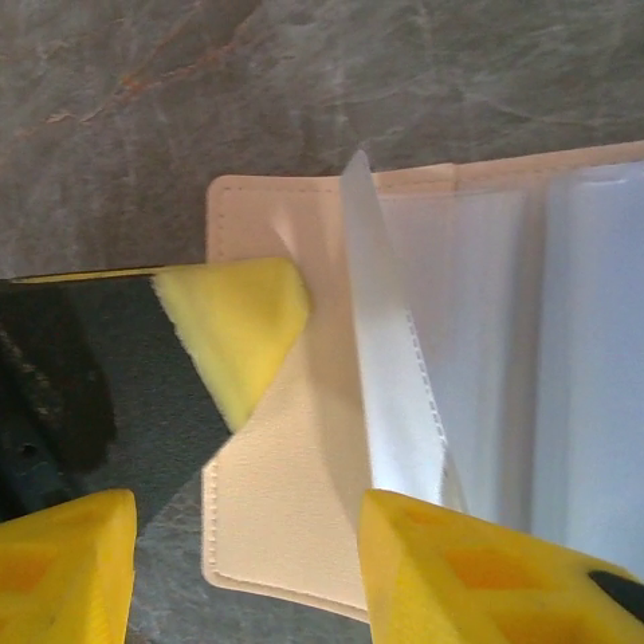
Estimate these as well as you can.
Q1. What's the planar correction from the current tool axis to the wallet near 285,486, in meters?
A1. 0.010 m right, 0.029 m down

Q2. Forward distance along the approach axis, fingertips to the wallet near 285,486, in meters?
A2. 0.037 m

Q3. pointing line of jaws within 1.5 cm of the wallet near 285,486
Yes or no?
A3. no

